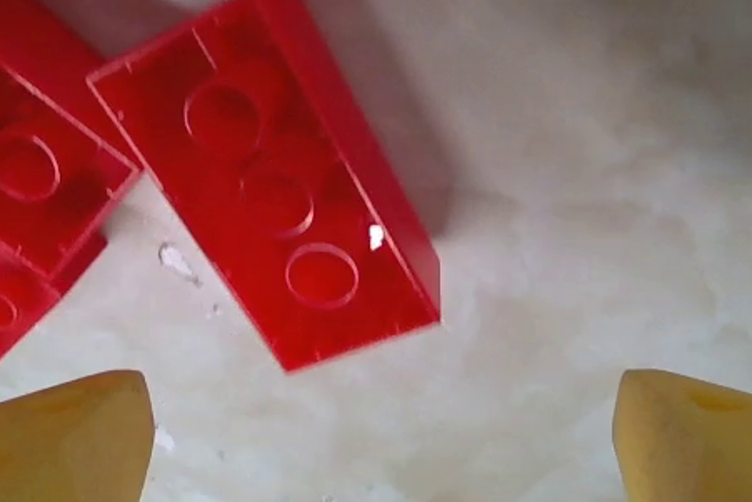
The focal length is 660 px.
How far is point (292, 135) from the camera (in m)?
0.103
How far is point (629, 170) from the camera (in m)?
0.125
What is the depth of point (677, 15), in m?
0.112
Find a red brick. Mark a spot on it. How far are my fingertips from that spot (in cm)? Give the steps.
Where the fingertips would meet: pixel (383, 403), depth ≈ 9.3 cm
Red brick: pixel (270, 174), depth ≈ 10.6 cm
Ahead = object depth - fingertip depth = 10.6 - 9.3 = 1.3 cm
Right of the fingertips ≈ -1.8 cm
Down from the fingertips ≈ -3.2 cm
Straight-line distance = √(ahead² + right² + down²) = √(1.3² + (-1.8)² + (-3.2)²) = 3.9 cm
